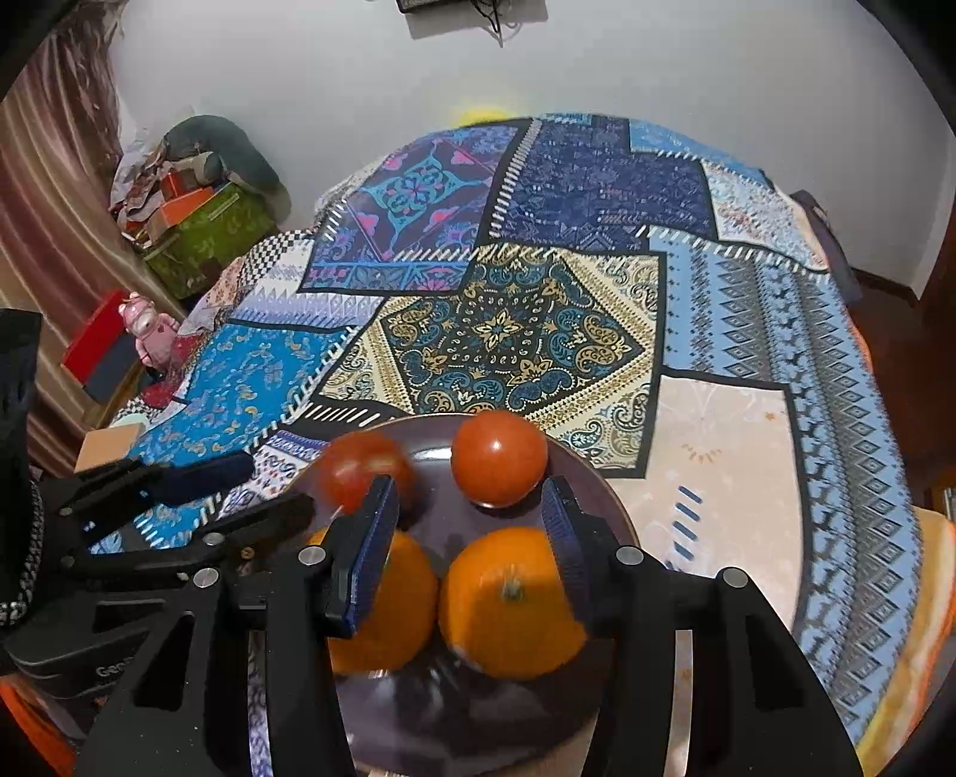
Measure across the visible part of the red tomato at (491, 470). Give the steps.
Actual size: about 4.4 cm
Edge pixels: (475, 502), (519, 416)
Size in pixels = sqrt((519 - 475)^2 + (502 - 416)^2) = 97 px
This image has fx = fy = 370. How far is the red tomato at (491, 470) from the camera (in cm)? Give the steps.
Distance from the camera = focal length * actual size / size in pixels = 370 * 4.4 / 97 = 16.8 cm
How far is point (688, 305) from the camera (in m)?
0.225
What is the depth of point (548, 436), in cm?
19.3
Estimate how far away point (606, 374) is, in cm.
22.2
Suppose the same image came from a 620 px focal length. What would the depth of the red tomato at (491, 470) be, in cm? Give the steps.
Distance from the camera = focal length * actual size / size in pixels = 620 * 4.4 / 97 = 28.1 cm
